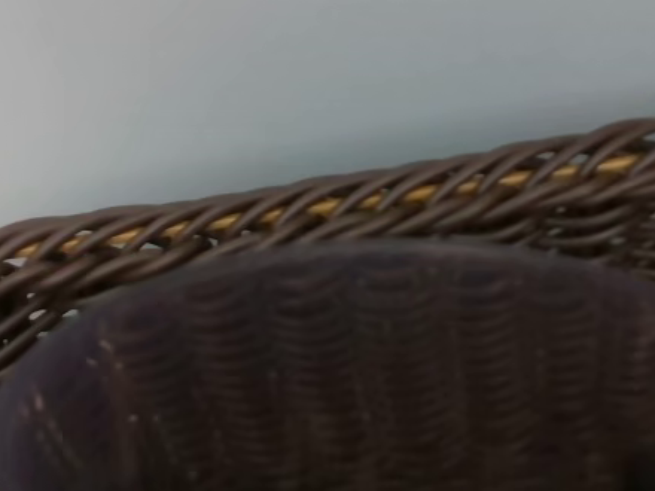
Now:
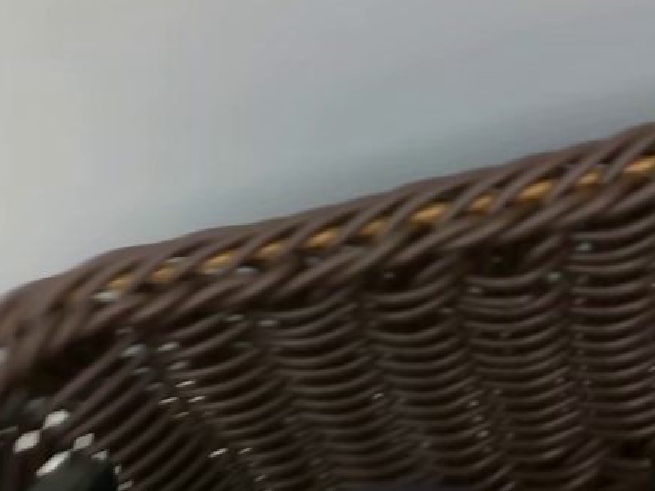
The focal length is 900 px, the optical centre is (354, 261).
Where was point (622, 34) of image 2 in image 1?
[541, 65]
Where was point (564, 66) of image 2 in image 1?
[487, 90]
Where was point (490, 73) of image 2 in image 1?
[417, 91]
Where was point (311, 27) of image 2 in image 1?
[252, 34]
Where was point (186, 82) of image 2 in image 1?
[128, 76]
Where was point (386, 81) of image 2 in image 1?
[319, 90]
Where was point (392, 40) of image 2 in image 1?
[327, 53]
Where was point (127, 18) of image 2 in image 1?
[74, 11]
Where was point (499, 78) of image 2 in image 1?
[426, 96]
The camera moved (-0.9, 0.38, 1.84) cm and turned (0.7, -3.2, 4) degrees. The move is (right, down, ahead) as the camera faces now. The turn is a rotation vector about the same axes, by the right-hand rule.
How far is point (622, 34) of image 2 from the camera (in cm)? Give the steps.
Match in image 1: (541, 65)
Lens distortion: small
Corrected for the turn = (541, 65) rotated by (-0.7, 3.2, -4) degrees = (580, 60)
Disparity in x = 580 - 622 = -42 px
Pixels from centre = 580 - 354 = 226 px
Depth = (focal length · move right - pixels from centre · move ahead) / disparity = (900 · (-0.9) - 226 · 1.84) / (-42) = (-810 - 415.84) / (-42) = -1225.84 / (-42) = 29.2 cm
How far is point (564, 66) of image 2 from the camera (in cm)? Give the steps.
Match in image 1: (487, 90)
Lens distortion: small
Corrected for the turn = (487, 90) rotated by (-0.7, 3.2, -4) degrees = (526, 89)
Disparity in x = 526 - 564 = -38 px
Pixels from centre = 526 - 354 = 172 px
Depth = (focal length · move right - pixels from centre · move ahead) / disparity = (900 · (-0.9) - 172 · 1.84) / (-38) = (-810 - 316.48) / (-38) = -1126.48 / (-38) = 29.6 cm
